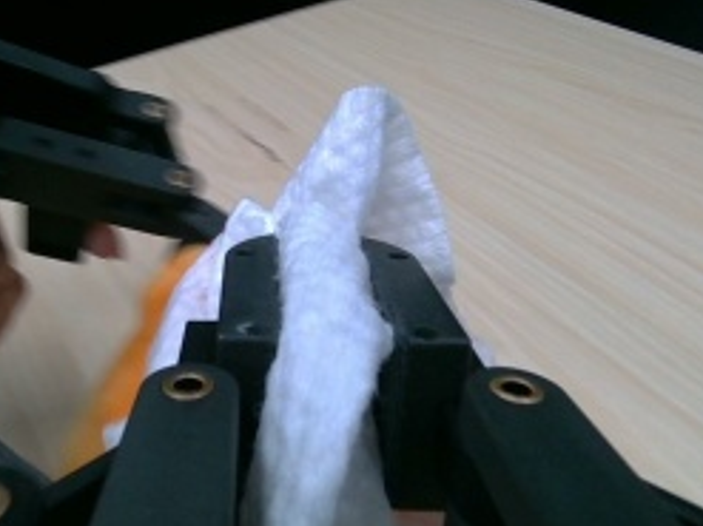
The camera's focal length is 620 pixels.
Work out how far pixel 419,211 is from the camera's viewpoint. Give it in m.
about 0.132m
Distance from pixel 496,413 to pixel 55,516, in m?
about 0.045m
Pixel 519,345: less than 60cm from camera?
yep
